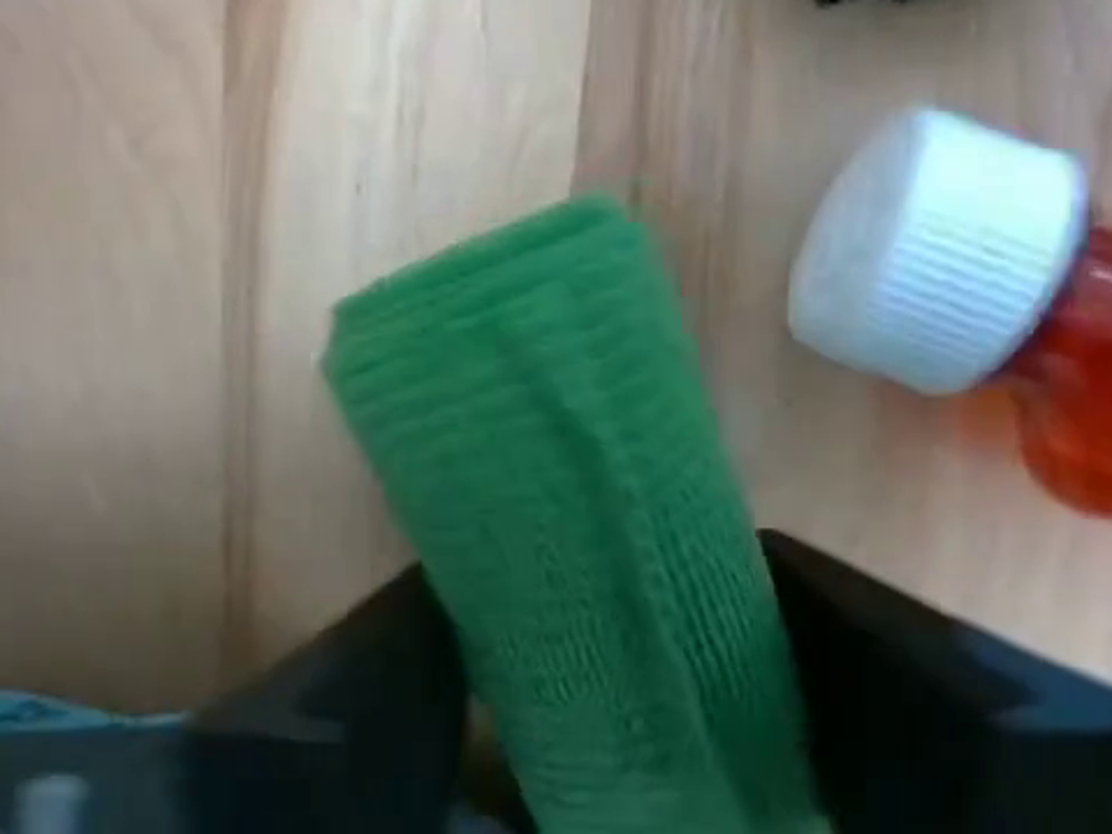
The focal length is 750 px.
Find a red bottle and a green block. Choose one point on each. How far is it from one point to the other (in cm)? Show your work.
Red bottle: pixel (1089, 348), depth ≈ 9.1 cm
Green block: pixel (580, 533), depth ≈ 7.6 cm
Gap in the image plane ≈ 6.6 cm
Depth gap = 9.1 − 7.6 = 1.5 cm
Straight-line distance = √(gap in the image plane² + depth gap²) = √(6.6² + 1.5²) = 6.8 cm
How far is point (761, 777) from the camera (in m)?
0.08
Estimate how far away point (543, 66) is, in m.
0.11
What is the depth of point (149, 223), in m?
0.11
